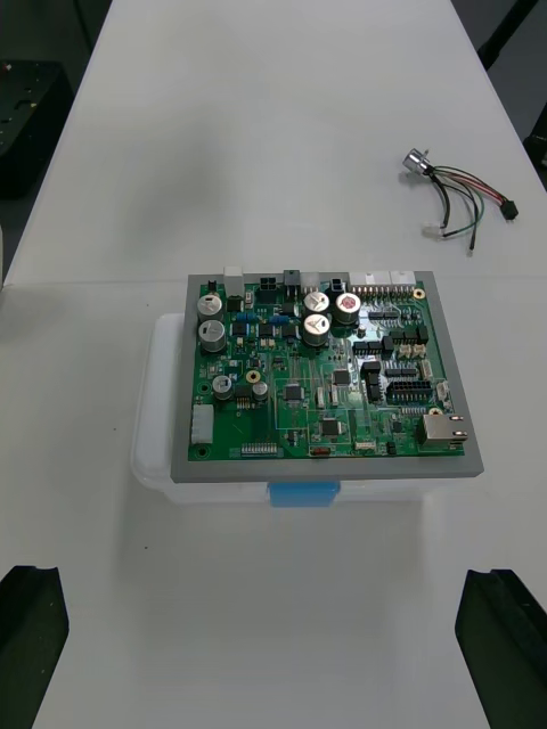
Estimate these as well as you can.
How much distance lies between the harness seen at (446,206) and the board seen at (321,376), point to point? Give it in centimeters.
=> 42.6cm
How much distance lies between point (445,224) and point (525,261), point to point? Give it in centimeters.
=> 10.9cm
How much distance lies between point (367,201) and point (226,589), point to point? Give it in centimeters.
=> 50.6cm
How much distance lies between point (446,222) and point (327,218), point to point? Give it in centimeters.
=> 15.6cm
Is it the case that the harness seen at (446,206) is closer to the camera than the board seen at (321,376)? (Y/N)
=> N
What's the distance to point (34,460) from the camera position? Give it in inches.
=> 16.5in
